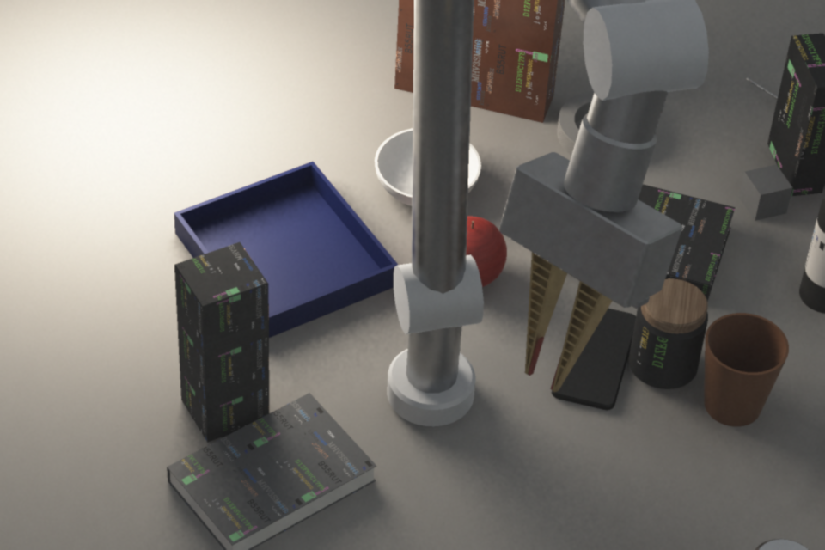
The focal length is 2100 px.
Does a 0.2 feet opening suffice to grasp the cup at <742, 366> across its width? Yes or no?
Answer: no
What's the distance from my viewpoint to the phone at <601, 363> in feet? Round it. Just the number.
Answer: 8
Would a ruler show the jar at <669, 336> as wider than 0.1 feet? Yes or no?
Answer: yes
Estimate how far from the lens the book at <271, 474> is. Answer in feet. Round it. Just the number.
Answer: 7
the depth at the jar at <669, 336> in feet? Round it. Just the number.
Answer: 7
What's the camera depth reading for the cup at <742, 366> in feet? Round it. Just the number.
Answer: 8
